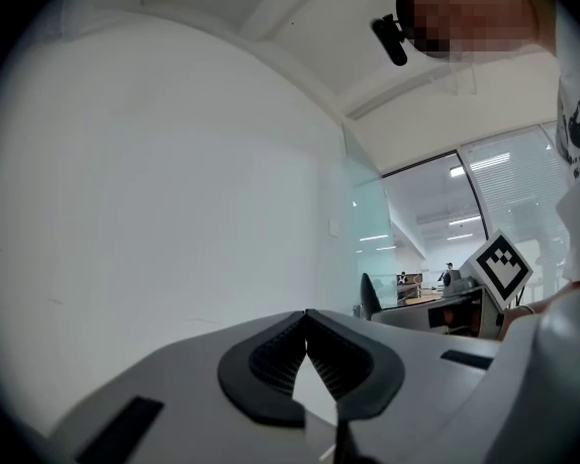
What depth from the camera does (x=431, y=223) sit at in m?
4.49

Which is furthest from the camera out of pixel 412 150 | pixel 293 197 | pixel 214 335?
pixel 412 150

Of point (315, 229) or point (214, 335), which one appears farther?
point (315, 229)

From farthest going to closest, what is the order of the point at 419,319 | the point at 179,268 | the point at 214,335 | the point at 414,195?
1. the point at 414,195
2. the point at 179,268
3. the point at 419,319
4. the point at 214,335

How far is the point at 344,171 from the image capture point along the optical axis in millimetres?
1077

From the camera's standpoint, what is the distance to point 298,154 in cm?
77.5

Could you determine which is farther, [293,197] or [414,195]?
[414,195]

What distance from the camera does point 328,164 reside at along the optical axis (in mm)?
954

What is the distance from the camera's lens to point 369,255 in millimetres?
871

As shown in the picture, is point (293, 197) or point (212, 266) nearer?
point (212, 266)

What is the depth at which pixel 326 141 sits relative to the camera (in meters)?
1.02

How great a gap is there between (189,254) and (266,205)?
0.32m

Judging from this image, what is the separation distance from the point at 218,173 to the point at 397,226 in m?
3.06

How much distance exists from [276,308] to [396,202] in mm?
3503

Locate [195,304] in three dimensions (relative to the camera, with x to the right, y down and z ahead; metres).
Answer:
(-0.270, 0.201, 0.372)

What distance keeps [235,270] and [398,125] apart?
228.1 centimetres

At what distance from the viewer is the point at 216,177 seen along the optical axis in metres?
0.48

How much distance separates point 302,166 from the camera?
776 millimetres

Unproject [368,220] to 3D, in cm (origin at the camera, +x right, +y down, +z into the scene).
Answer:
(53.2, -8.0, 96.1)

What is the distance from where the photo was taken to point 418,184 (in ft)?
10.76

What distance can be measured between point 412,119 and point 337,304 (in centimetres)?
218.3

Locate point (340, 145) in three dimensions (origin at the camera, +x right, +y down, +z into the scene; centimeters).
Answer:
(40.7, -73.6, 114.7)

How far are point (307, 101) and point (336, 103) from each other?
117.7 cm
